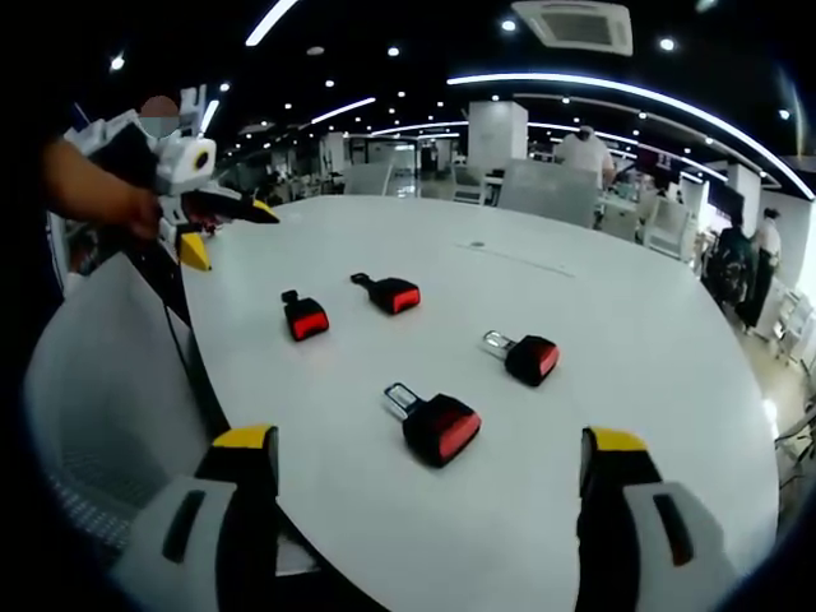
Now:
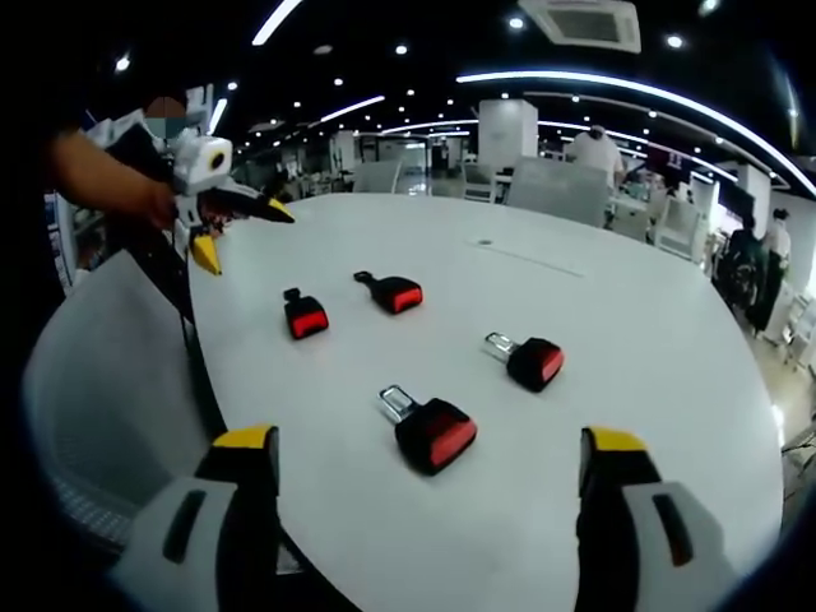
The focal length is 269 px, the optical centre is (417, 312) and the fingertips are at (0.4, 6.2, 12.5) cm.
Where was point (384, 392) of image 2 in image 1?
[389, 389]
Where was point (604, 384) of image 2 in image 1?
[599, 379]
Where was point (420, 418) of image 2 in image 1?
[425, 414]
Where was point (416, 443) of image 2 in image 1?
[423, 437]
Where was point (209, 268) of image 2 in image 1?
[199, 265]
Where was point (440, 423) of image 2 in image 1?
[446, 418]
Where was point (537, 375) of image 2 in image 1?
[534, 370]
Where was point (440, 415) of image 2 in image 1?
[446, 409]
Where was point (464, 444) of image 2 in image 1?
[469, 437]
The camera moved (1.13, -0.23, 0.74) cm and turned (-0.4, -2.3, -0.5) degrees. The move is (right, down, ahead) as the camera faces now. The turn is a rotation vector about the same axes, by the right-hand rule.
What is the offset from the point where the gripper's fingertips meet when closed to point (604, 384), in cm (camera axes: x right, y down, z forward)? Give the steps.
Same point in image 1: (599, 379)
Lens distortion: too large to triangulate
Estimated depth ≈ 23.0 cm
Right of the camera ≈ 20.1 cm
Down from the camera ≈ 7.7 cm
Offset = (right, down, depth) - fingertips = (20.1, 7.7, 23.0) - (0.4, 6.2, 12.5) = (19.7, 1.5, 10.5) cm
If I closed now, would that point be between the fingertips? no
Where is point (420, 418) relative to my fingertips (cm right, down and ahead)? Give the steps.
Same point in image 1: (425, 414)
Lens distortion: small
With the camera's turn undone = (425, 414) rotated by (0.4, 2.3, 0.5) degrees = (435, 412)
Disparity in x = 435 - 420 = 15 px
Pixels from centre = 435 - 417 = 18 px
Depth = (focal length × move right - pixels from centre × move ahead) / disparity = (269 × 1.13 - 18 × 0.74) / 15 = (303.97 - 13.32) / 15 = 290.65 / 15 = 19.4 cm
Right of the camera ≈ 0.2 cm
Down from the camera ≈ 8.1 cm
Offset = (right, down, depth) - fingertips = (0.2, 8.1, 19.4) - (0.4, 6.2, 12.5) = (-0.2, 1.9, 6.9) cm
If I closed now, would that point be between the fingertips? no
